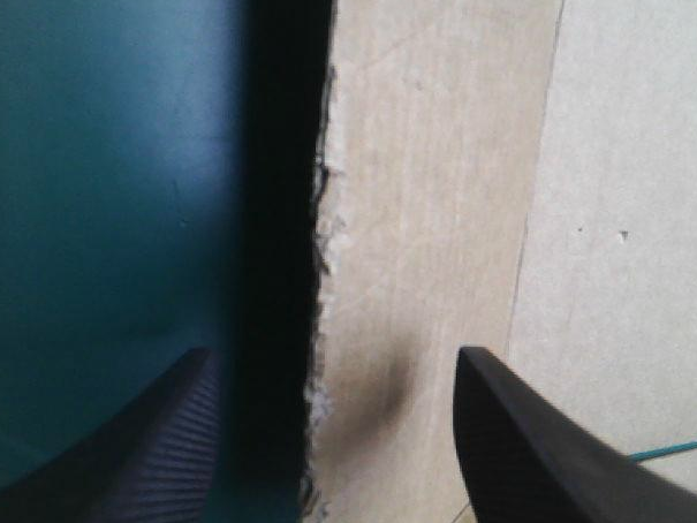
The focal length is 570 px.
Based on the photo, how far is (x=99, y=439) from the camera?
0.082 metres

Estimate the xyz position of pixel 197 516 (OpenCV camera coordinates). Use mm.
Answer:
(-27, 46, 105)

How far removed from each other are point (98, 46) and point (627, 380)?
0.666 feet

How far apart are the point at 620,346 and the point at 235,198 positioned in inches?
5.85

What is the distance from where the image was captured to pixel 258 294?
154 mm

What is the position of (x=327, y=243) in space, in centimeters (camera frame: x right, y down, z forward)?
(-0.4, -0.3, 10.9)

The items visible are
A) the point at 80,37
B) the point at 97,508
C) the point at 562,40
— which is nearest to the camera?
the point at 97,508

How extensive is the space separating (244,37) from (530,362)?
5.40 inches

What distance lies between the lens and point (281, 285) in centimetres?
15.5

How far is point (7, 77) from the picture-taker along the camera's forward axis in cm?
12.1

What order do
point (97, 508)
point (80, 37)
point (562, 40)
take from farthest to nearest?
point (562, 40) → point (80, 37) → point (97, 508)

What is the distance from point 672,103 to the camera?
186mm

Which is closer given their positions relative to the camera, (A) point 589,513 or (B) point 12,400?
(A) point 589,513

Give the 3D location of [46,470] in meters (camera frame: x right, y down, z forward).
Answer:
(-0.038, 0.027, 0.074)

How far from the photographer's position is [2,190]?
127 mm

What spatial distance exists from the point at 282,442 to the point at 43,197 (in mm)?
94

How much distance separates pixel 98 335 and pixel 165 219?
3.3 centimetres

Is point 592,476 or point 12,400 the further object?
point 12,400

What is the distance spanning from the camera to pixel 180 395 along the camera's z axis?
0.094 meters

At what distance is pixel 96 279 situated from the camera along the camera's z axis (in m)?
0.138

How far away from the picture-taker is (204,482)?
108mm

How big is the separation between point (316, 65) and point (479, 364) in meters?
0.083

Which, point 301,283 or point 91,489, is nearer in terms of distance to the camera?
point 91,489
